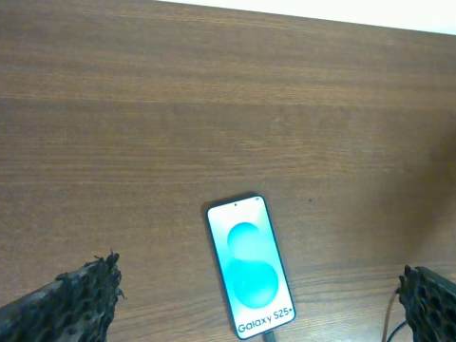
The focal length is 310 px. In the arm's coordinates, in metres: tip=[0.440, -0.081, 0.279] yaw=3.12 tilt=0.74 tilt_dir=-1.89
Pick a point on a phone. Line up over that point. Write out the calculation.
Phone: at (256, 284)
Spot straight below the gripper: (200, 257)
Gap right in the picture: about 0.067 m
Gap up in the picture: about -0.032 m
Picture right, in the arm's axes = (cos(yaw), sin(yaw)) = (cos(3.12), sin(3.12)) = (-1.000, 0.022)
Picture up, in the arm's axes = (-sin(yaw), cos(yaw)) = (-0.022, -1.000)
Move = gap right * picture right + gap up * picture up = 0.067 * (-1.000, 0.022) + (-0.032) * (-0.022, -1.000) = (-0.066, 0.033) m
New position = tip + move = (0.440, -0.081) + (-0.066, 0.033) = (0.374, -0.048) m
Length of the move = sqrt((-0.066)^2 + 0.033^2) = 0.074 m
Lined up before the move (within 0.02 m)? 0.074 >= 0.02, so no
